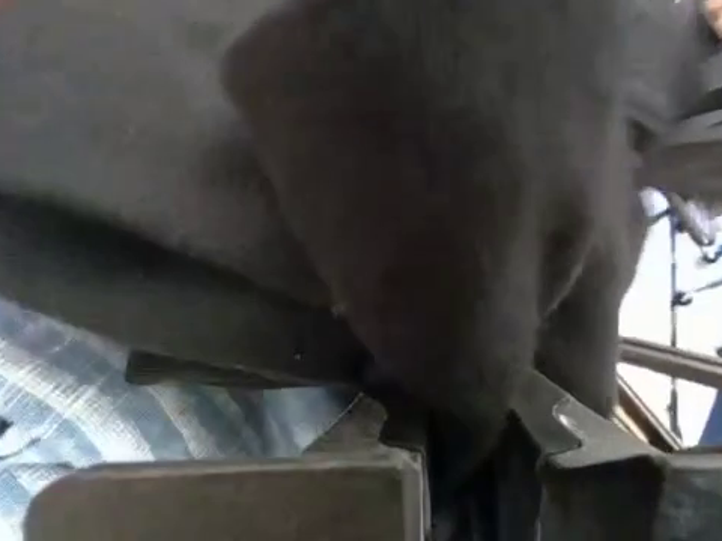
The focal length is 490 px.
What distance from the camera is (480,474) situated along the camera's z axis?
0.075 meters

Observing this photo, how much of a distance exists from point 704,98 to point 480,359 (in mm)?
156

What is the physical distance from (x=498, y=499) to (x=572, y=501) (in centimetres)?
2.7

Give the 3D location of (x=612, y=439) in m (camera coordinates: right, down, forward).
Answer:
(0.032, 0.021, 0.058)

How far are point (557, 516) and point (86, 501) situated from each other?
0.044m

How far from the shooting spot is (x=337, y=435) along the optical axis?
2.52 inches

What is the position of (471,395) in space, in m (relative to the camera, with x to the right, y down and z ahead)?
(0.017, 0.020, 0.075)

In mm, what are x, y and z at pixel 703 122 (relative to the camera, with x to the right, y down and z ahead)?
(121, -52, 160)

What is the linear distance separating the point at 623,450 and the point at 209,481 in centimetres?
4.6

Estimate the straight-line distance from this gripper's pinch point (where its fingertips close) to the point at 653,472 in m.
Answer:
0.075

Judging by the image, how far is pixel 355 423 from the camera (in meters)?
0.067

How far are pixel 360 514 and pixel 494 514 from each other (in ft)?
0.158

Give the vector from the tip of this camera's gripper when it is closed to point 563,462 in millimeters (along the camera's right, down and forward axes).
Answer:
(2, 1, -56)

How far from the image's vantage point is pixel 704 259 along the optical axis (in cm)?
324.1

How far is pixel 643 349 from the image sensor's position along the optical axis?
0.422 meters

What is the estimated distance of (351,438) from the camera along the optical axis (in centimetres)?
6.2

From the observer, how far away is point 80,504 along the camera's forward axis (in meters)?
0.038

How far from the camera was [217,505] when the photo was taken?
37mm

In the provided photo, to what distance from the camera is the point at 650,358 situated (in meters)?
0.418

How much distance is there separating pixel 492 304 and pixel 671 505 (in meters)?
0.041
